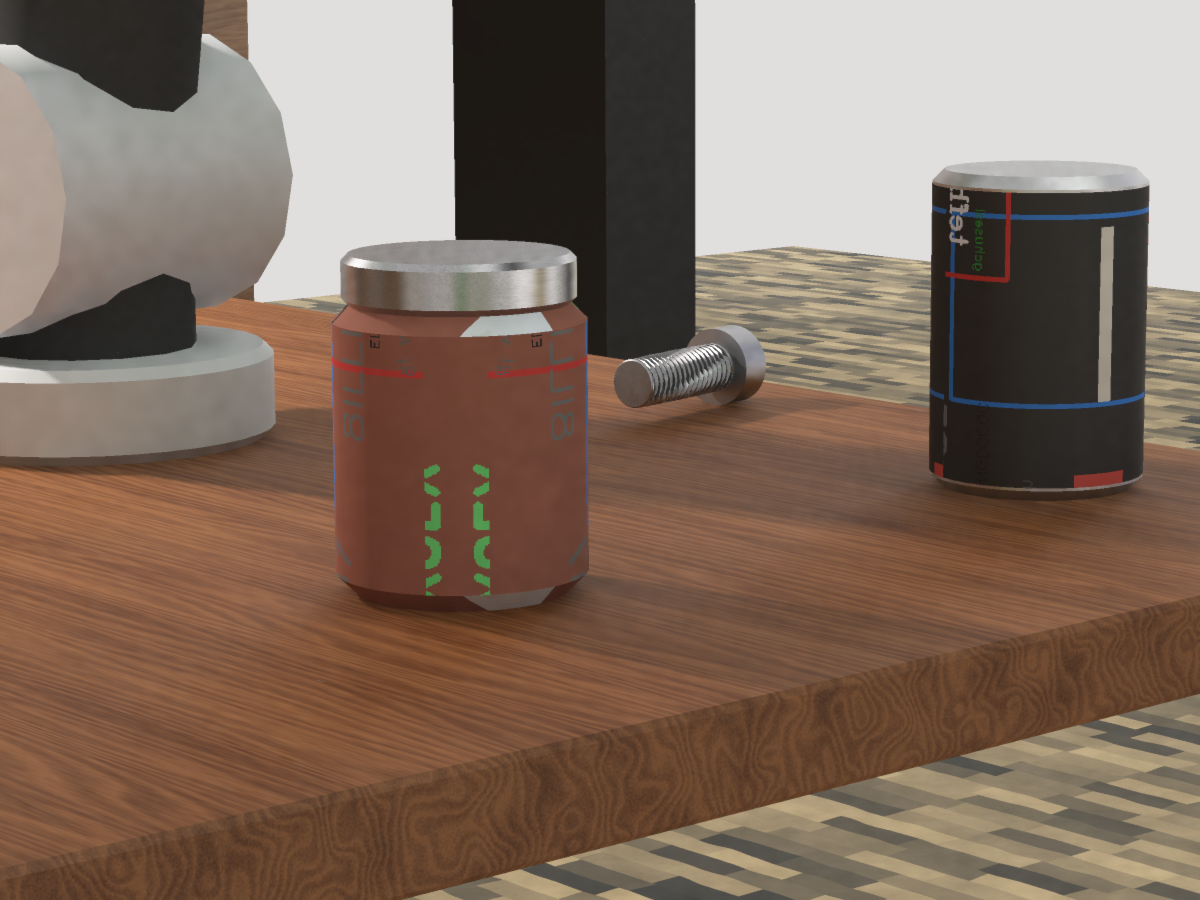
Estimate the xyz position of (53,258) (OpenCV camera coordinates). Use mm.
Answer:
(-195, -68, 1173)

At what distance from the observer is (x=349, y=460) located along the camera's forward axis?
95.6cm

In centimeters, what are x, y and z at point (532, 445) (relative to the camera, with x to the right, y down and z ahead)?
(-1.9, -0.1, 94.5)

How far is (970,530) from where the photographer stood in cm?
106.7

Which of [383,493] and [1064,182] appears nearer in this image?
[383,493]

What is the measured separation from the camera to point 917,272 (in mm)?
7072

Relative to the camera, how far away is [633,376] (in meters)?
1.278

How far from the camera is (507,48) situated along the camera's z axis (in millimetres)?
3773

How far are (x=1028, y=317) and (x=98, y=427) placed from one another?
13.31 inches

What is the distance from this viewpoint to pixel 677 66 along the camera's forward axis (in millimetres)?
3720

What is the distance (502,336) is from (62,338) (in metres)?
0.325

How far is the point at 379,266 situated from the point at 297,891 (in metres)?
0.239

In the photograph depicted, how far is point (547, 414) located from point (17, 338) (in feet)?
1.108

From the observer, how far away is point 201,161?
121.9 cm

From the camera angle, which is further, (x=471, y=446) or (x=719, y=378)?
(x=719, y=378)

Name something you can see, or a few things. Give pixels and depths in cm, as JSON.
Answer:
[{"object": "can", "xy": [1038, 329], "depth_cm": 110.3}]

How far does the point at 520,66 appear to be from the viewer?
3.760 meters

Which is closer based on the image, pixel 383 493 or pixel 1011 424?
pixel 383 493
